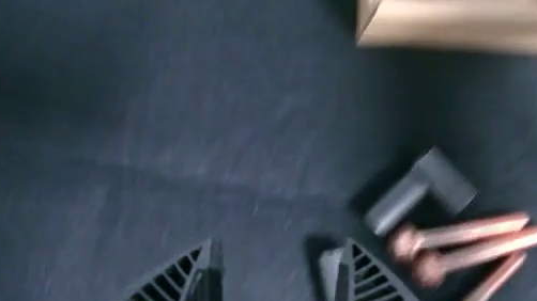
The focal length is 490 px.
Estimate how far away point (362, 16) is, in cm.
25.8
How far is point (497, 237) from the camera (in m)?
0.253
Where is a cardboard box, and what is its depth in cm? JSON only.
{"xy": [485, 6], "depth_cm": 22.8}
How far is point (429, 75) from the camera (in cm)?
26.6
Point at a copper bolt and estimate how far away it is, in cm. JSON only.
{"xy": [409, 239], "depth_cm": 24.8}
